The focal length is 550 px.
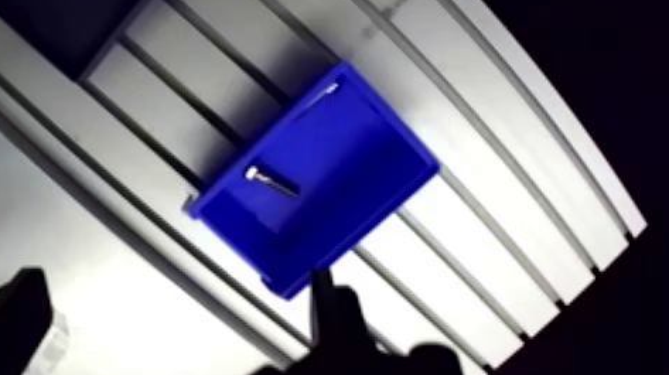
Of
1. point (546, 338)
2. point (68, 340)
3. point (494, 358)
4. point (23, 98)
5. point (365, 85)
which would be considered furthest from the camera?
point (546, 338)

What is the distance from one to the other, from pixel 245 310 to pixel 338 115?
196mm

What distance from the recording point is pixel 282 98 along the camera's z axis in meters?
0.435

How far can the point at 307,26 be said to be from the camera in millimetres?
411

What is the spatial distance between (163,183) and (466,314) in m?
0.304

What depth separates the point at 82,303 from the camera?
1.480 feet

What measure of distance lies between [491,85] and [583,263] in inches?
8.07

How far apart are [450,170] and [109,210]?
0.298 meters

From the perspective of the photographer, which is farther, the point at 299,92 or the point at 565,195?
the point at 565,195

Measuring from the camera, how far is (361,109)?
0.432 metres

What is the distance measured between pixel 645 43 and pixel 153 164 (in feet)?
4.624

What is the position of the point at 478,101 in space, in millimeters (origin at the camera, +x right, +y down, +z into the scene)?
(121, -72, 439)

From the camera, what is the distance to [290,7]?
40.6cm

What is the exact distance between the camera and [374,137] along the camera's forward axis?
1.445 feet

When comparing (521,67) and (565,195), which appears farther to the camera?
(565,195)

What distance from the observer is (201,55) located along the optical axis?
412 millimetres

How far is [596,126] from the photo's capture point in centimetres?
135.3

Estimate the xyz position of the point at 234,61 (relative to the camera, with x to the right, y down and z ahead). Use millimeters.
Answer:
(-78, -100, 417)

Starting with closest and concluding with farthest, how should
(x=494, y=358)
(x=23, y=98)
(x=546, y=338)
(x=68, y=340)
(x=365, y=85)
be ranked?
(x=365, y=85) → (x=23, y=98) → (x=68, y=340) → (x=494, y=358) → (x=546, y=338)

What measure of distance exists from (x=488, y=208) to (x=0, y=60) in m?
0.446

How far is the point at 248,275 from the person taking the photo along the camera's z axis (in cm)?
47.0

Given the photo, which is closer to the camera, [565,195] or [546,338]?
[565,195]

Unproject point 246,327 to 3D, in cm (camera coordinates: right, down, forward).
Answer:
(-8.0, 12.9, 48.5)
